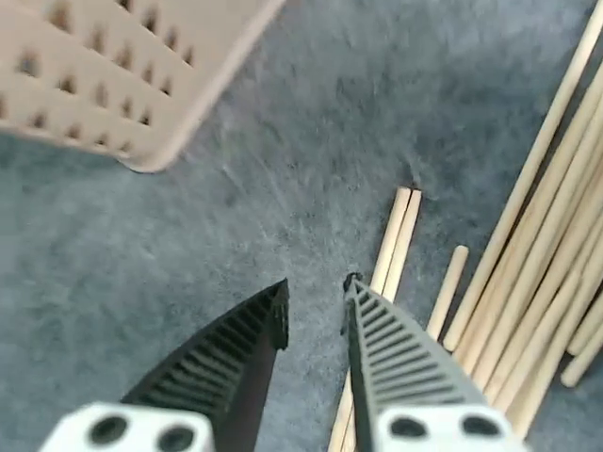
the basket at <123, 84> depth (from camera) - 6 inches
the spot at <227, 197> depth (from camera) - 8 inches
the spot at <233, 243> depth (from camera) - 8 inches
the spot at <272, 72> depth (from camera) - 8 inches
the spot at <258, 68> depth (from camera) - 8 inches
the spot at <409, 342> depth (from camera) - 4 inches
